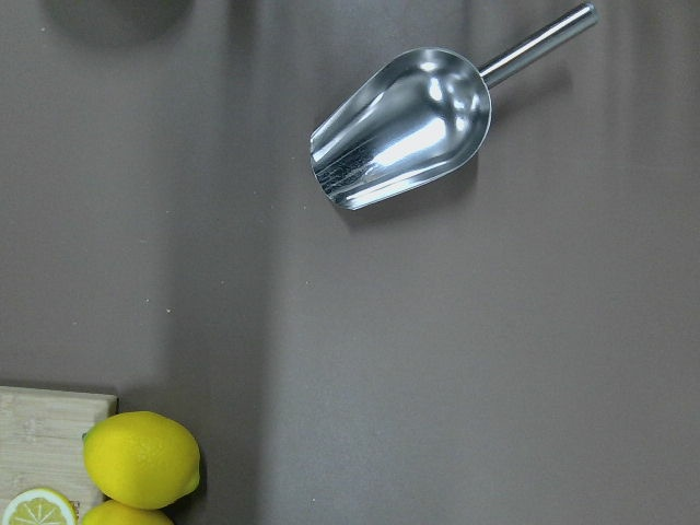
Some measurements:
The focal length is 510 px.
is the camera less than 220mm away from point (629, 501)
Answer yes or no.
No
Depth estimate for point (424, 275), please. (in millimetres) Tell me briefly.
Estimated at 424mm.
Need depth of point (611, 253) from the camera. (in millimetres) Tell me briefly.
Around 422mm.
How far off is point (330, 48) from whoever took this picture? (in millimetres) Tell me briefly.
426mm from the camera.
